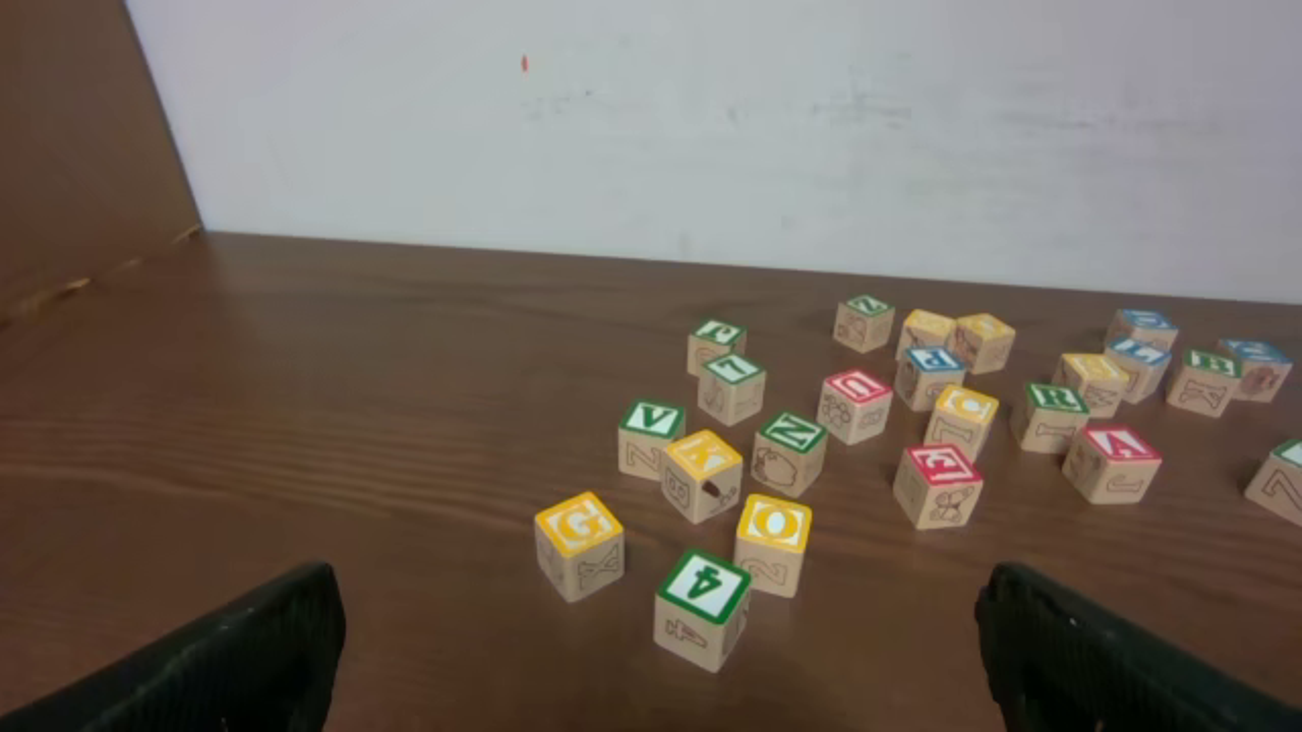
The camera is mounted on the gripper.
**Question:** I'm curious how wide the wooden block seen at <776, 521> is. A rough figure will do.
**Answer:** It's about 3 cm across.

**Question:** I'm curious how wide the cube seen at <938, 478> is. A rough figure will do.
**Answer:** About 4 cm across.

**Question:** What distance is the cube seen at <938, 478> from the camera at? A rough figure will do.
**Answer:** Somewhere near 32 cm.

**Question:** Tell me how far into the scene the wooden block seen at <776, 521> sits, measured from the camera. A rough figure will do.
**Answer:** Depth: 29 cm.

